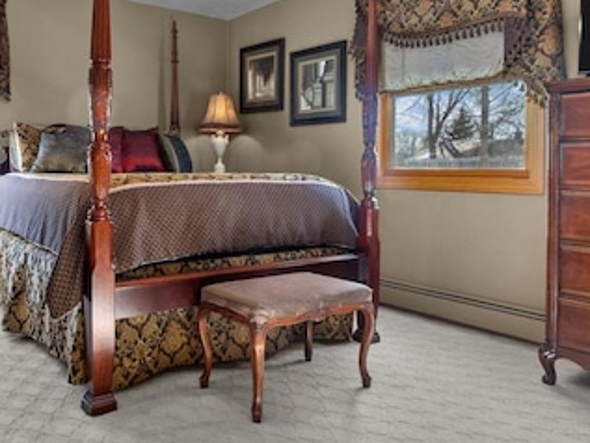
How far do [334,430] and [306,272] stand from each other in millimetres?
893

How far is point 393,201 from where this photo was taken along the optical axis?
13.2ft

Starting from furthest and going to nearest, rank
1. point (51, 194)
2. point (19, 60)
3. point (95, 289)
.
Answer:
point (19, 60)
point (51, 194)
point (95, 289)

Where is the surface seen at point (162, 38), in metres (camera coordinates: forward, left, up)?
(4.90, 1.24, 1.71)

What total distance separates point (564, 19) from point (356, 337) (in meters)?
2.06

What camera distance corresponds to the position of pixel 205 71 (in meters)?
5.21

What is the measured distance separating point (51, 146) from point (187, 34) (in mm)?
1971

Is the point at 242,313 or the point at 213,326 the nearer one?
the point at 242,313

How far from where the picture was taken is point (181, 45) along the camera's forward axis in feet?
16.5

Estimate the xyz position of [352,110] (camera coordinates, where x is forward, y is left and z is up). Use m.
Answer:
(4.30, -0.42, 0.86)

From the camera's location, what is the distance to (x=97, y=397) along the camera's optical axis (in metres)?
2.09

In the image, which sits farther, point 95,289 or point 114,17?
point 114,17

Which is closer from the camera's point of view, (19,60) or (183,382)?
(183,382)

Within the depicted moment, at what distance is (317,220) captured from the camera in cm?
296

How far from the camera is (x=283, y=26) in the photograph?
478 centimetres

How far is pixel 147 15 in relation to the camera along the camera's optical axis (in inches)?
189

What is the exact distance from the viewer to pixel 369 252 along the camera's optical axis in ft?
10.5

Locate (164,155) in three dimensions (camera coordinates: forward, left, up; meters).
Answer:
(4.25, 1.06, 0.53)

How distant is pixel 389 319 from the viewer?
3.70 meters

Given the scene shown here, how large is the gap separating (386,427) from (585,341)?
0.99 metres

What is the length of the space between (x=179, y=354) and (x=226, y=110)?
2.81 metres

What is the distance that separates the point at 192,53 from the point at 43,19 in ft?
4.69

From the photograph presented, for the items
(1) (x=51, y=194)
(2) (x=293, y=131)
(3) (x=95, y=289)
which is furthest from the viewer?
(2) (x=293, y=131)
